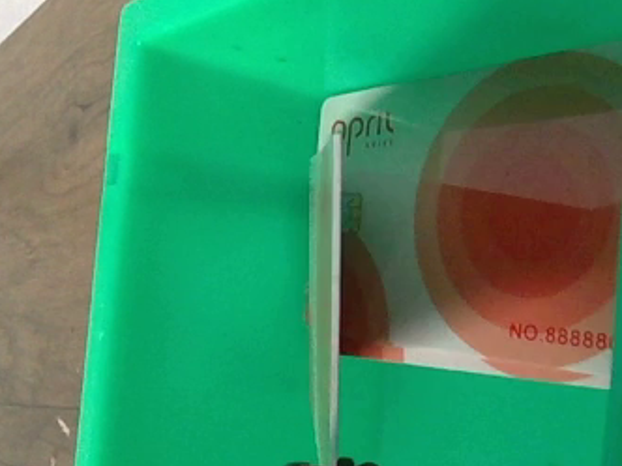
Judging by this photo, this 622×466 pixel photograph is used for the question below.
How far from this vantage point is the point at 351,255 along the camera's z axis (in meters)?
0.161

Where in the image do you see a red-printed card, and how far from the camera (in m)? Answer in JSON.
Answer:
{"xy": [512, 233], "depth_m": 0.128}

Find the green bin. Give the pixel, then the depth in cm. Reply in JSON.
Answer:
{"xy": [212, 356], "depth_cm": 15.6}

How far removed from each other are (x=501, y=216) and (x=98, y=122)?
0.860ft

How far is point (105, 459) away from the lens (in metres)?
0.142

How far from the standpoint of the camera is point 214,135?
0.156 m

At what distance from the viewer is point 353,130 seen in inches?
6.44

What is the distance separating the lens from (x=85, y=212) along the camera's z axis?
0.350 metres

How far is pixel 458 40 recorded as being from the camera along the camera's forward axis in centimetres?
12.7

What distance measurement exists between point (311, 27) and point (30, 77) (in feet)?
1.135

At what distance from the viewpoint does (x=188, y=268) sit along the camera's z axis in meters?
0.153

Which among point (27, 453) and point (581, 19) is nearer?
point (581, 19)

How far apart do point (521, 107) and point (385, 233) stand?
0.129ft

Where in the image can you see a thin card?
(325, 300)

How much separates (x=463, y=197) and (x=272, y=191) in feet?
0.153

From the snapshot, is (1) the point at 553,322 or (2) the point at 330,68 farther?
(2) the point at 330,68

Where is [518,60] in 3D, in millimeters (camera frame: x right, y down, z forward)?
(37, -31, 131)

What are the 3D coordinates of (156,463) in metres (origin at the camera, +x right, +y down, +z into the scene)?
(-0.031, 0.047, 0.148)

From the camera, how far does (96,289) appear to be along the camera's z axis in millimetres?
146

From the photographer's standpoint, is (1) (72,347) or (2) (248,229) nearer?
(2) (248,229)
